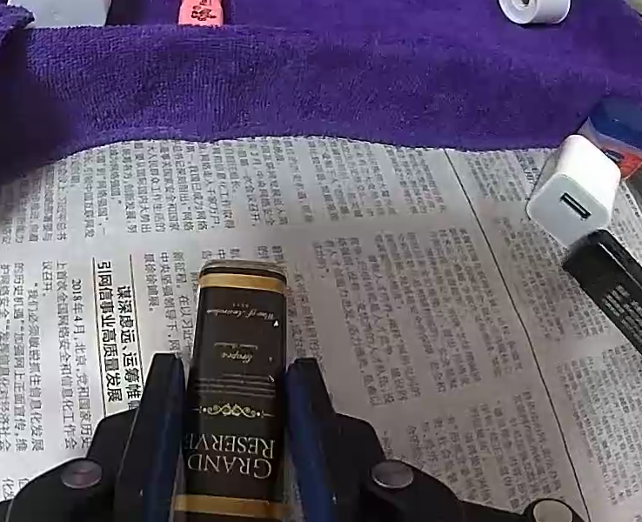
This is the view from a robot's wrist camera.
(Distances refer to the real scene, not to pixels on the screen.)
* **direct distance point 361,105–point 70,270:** 10.1 cm
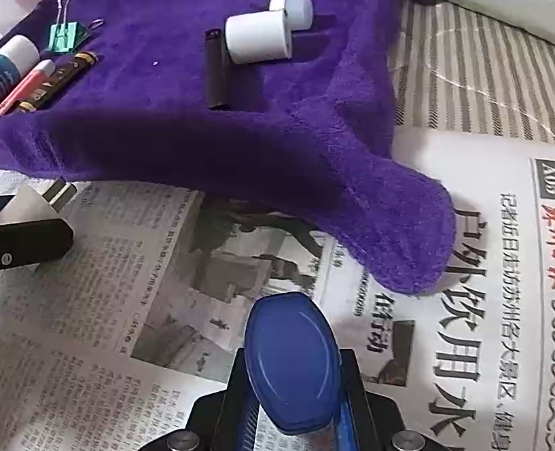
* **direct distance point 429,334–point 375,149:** 6.6 cm
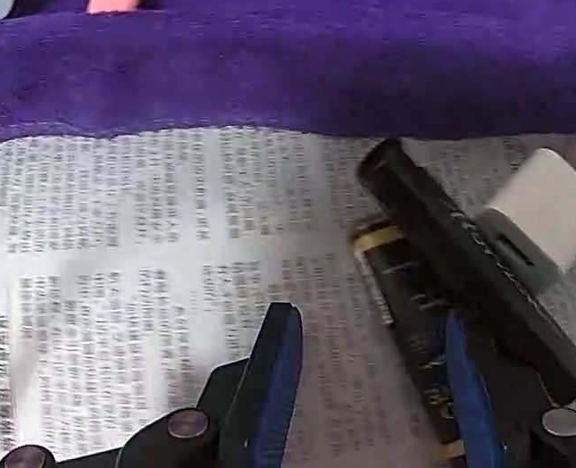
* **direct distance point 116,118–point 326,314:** 7.4 cm
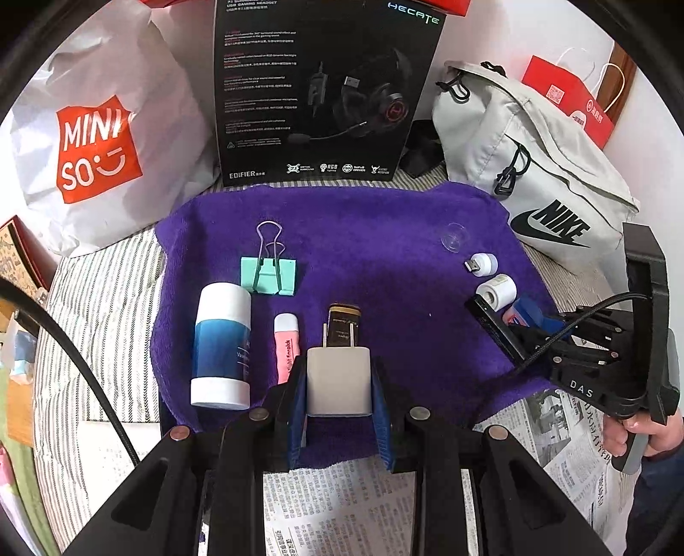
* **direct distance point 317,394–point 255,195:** 17.5 cm
